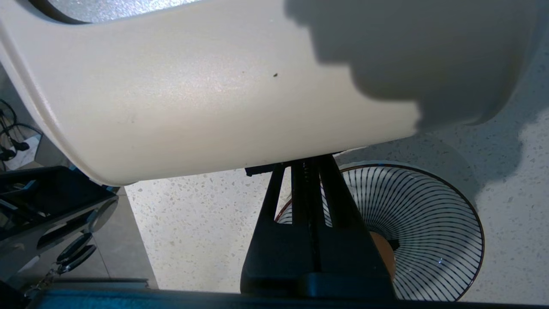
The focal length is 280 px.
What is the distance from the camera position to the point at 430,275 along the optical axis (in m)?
0.261

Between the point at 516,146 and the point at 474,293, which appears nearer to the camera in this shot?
the point at 516,146

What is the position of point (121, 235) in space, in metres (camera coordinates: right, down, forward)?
(-0.904, 0.465, 1.604)

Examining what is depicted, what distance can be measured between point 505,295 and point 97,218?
34.12 inches

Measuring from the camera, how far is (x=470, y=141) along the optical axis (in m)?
0.227

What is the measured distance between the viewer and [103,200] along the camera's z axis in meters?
0.744

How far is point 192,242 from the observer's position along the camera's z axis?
293 millimetres

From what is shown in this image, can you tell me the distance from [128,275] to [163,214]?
1.816 metres

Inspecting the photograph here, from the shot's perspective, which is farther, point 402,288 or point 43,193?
point 43,193

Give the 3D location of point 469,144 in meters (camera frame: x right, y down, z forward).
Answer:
(0.160, -0.009, 0.228)

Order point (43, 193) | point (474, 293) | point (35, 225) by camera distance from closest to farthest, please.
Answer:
1. point (474, 293)
2. point (35, 225)
3. point (43, 193)

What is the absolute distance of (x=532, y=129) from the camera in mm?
219

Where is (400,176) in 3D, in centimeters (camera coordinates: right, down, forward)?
(10.1, 1.7, 22.6)

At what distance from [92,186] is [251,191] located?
2.422ft

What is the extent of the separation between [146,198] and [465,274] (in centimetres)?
30.5

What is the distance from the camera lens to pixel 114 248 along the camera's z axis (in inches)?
65.37

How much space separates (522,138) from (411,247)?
128mm

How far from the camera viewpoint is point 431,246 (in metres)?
0.254

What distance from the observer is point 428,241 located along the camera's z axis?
0.252 meters

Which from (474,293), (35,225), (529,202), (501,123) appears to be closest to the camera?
(501,123)

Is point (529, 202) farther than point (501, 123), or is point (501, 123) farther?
point (529, 202)

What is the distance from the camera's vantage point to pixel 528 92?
21.0 centimetres

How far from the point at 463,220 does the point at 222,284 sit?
248 mm
